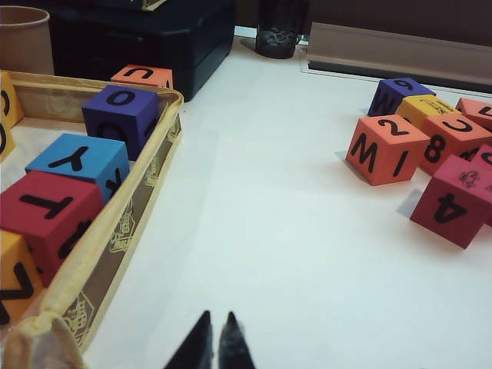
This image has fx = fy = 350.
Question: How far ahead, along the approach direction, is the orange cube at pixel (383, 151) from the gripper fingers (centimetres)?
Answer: 24 centimeters

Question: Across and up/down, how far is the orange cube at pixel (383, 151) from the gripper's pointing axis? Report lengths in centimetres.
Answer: 13 centimeters right / 5 centimeters down

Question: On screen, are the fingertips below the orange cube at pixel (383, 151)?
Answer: yes

